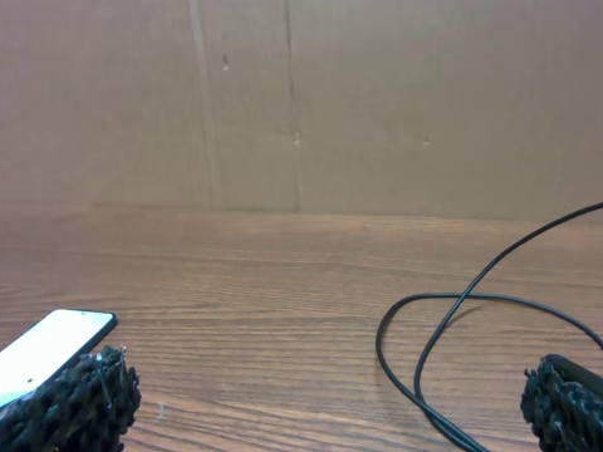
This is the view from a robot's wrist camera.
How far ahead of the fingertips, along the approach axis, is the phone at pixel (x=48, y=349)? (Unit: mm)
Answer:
210 mm forward.
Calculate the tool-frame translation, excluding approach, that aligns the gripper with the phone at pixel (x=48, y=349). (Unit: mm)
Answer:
Go 263 mm to the left and 183 mm down.
